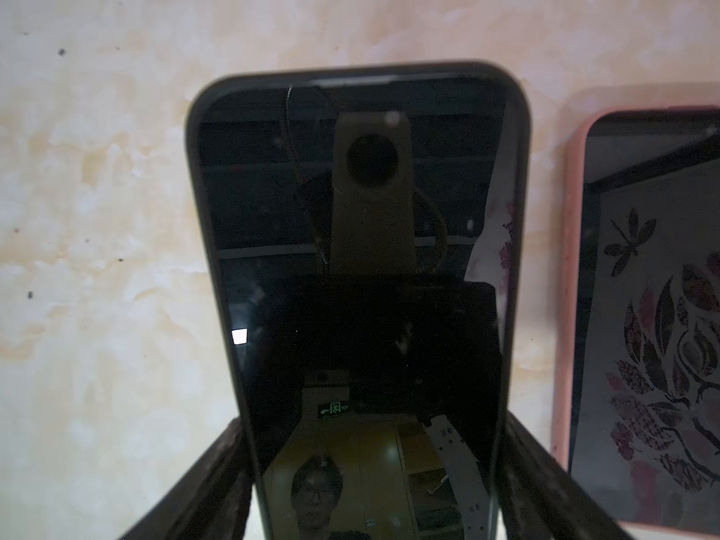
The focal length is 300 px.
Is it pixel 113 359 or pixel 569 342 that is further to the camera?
pixel 113 359

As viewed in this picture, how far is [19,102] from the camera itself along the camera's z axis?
174mm

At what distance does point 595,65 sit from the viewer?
0.118 meters

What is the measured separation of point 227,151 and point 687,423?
0.176m

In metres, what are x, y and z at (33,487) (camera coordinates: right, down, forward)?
(-0.183, 0.114, 0.184)

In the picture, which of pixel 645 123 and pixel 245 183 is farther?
pixel 645 123

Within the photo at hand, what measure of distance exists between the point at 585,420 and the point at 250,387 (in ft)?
0.412

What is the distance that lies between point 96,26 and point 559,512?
0.877 feet

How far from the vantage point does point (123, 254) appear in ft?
0.543

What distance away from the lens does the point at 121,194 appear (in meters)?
0.164

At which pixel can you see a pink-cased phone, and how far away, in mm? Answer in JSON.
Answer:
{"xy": [688, 327], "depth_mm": 108}

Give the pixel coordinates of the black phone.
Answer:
(360,210)

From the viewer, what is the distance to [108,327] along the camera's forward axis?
16.9 centimetres

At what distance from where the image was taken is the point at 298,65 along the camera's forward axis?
0.142 meters

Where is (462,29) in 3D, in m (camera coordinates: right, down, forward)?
(0.046, -0.100, 0.127)

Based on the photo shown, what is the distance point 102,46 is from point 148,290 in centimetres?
12.4

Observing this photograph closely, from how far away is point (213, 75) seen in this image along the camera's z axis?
151 millimetres

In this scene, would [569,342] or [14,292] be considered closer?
[569,342]

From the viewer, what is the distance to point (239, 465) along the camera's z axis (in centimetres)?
8.3
